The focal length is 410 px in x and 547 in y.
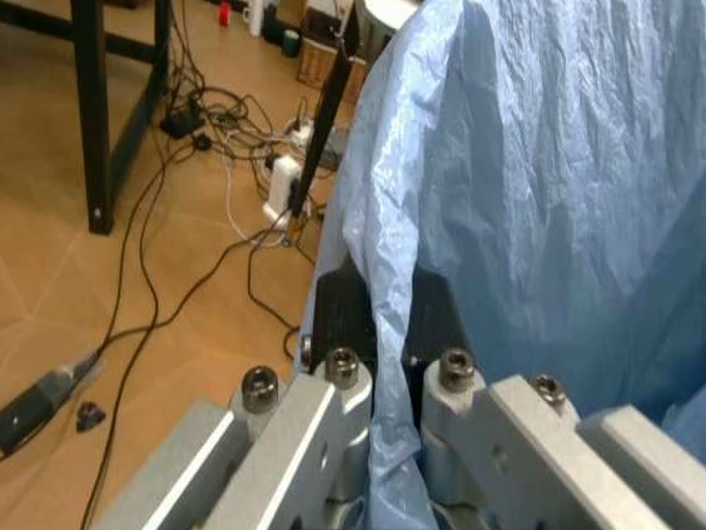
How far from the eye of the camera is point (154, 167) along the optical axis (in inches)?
53.38

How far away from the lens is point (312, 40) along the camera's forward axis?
6.693 feet

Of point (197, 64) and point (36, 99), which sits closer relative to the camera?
point (36, 99)

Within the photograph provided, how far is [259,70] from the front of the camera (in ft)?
6.83

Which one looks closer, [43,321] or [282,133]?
[43,321]

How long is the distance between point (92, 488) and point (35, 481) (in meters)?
0.10

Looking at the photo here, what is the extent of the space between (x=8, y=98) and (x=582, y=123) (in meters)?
1.77

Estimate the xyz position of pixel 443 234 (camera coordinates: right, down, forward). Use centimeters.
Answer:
(3.5, -0.9, 15.9)

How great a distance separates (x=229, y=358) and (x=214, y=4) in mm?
2031

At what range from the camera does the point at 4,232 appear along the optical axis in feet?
3.34

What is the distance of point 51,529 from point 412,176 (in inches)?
34.28

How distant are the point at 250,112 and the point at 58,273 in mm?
989

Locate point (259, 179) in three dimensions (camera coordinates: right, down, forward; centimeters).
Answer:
(-34.3, -23.5, 149.7)

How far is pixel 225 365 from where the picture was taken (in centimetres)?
99.4

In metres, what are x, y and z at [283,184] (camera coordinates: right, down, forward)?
(-0.224, -0.195, 1.320)

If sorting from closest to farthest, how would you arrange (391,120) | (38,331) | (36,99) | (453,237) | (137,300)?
(391,120), (453,237), (38,331), (137,300), (36,99)

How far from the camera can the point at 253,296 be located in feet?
3.78

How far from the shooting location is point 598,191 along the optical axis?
15.2 cm

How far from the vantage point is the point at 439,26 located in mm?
119

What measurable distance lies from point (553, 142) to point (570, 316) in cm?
5.8

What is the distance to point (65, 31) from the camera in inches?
57.97

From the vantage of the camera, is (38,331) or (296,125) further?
(296,125)

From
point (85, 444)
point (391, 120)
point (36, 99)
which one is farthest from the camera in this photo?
point (36, 99)
